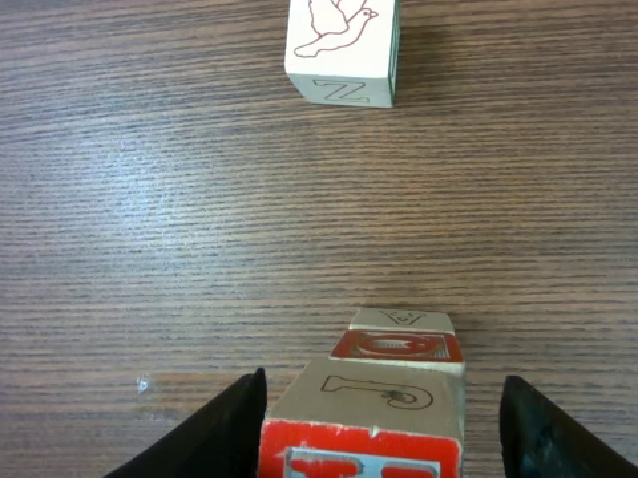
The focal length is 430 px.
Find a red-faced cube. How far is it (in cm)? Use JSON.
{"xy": [364, 418], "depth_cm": 6.5}
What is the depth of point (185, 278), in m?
0.157
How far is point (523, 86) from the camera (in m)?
0.148
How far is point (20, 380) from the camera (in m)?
0.162
